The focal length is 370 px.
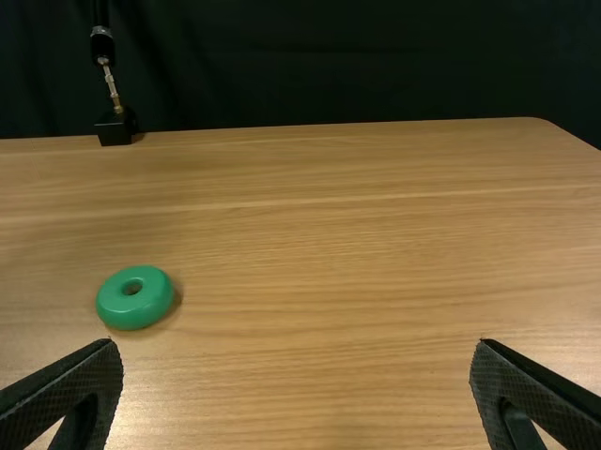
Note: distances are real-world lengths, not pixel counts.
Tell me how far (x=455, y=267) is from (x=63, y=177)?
48.5 centimetres

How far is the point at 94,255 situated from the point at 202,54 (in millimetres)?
437

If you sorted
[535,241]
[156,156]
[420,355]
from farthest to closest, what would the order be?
[156,156], [535,241], [420,355]

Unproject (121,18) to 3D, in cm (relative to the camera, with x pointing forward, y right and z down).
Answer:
(60.2, -28.9, -34.9)

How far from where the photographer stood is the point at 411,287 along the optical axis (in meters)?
0.309

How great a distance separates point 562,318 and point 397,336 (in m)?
0.132

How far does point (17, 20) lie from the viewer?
0.603 meters

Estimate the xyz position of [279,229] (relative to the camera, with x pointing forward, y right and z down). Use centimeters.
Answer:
(37.7, -1.6, 0.3)

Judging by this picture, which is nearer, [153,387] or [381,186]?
[153,387]

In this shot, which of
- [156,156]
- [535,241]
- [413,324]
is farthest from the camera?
[156,156]

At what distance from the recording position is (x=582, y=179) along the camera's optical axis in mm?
449

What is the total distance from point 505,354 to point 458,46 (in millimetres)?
685

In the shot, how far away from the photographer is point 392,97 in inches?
26.51

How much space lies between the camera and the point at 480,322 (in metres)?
0.278

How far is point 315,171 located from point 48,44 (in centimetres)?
53.5

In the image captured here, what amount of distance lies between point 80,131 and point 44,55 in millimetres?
138

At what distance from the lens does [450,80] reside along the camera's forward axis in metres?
0.656

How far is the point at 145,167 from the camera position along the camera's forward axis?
0.494 m

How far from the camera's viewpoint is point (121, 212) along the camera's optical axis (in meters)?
0.410

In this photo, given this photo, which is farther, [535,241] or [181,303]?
[535,241]

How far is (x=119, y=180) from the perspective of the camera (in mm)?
468

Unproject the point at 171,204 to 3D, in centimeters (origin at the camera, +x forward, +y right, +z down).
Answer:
(41.8, -14.1, -2.5)

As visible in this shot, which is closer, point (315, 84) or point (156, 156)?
point (156, 156)
